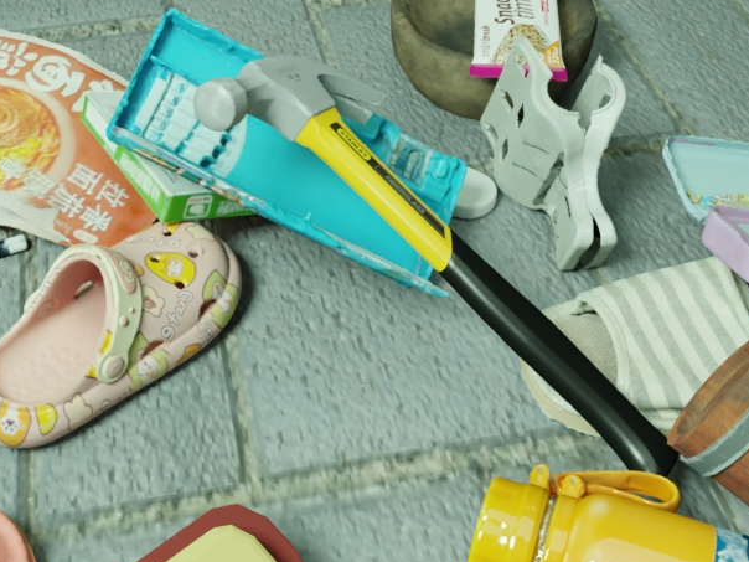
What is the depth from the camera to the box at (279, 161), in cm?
70.7
